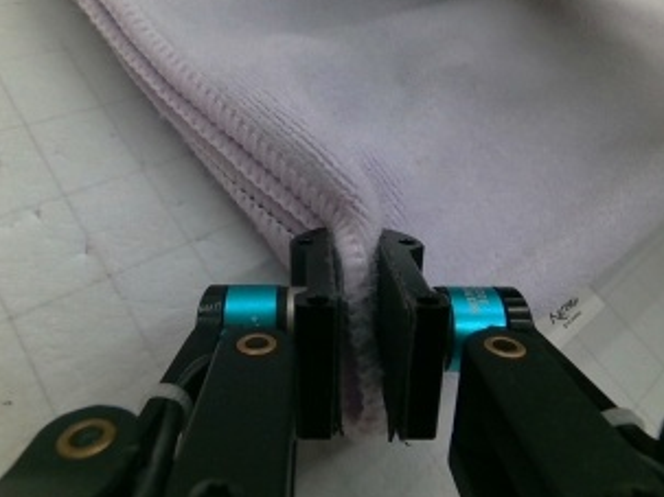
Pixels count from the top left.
the spot at pixel [551, 119] distance to camera = 0.178 m
the spot at pixel [250, 329] / the spot at pixel [371, 434] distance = 0.040 m
range to the spot at pixel [485, 259] = 0.123 m
the spot at pixel [570, 327] depth value = 0.130 m
farther one between the spot at pixel [62, 27] and the spot at pixel [371, 434] = the spot at pixel [62, 27]
the spot at pixel [266, 298] depth value = 0.078 m
